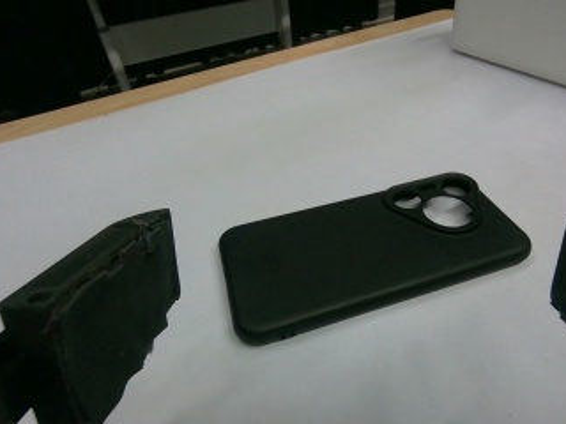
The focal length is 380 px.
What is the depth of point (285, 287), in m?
0.187
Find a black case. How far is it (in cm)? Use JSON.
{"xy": [370, 253], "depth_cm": 20.2}
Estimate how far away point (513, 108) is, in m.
0.346
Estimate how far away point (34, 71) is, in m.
1.416
